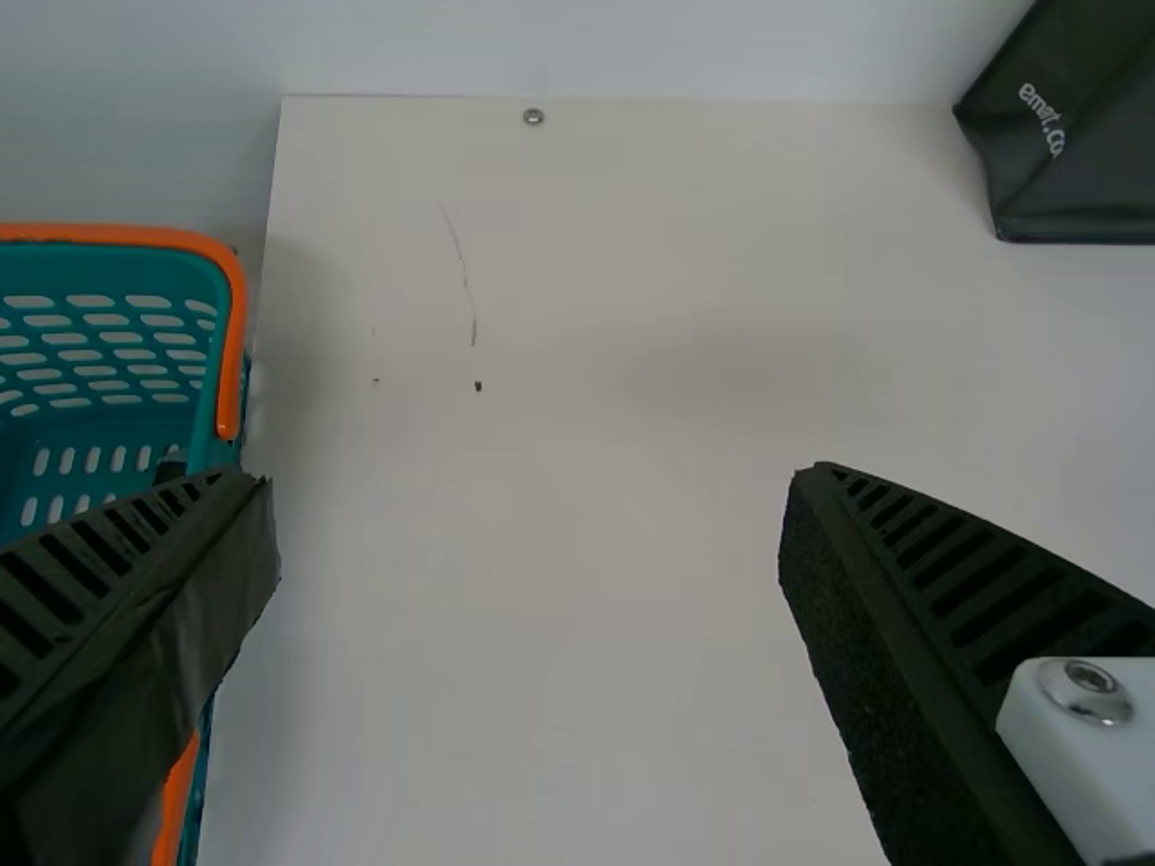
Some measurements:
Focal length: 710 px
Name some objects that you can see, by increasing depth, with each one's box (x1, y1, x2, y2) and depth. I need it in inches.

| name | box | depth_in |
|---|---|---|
| black fabric bag | [955, 0, 1155, 244] | 16.7 |
| teal plastic basket | [0, 240, 245, 545] | 18.5 |

